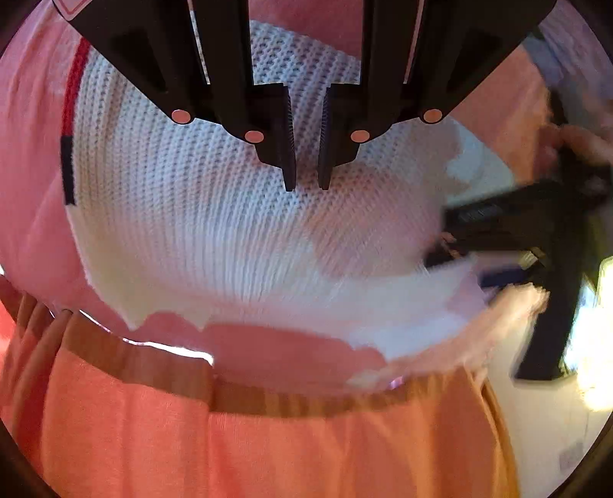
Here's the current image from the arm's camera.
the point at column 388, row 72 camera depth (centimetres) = 4.8
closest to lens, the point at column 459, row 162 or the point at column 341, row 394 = point at column 459, row 162
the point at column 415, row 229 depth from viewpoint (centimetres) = 16.6
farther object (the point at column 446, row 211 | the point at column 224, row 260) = point at column 224, row 260
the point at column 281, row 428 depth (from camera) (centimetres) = 31.1
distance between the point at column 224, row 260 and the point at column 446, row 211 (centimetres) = 16.2
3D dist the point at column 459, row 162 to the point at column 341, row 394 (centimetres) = 46.3
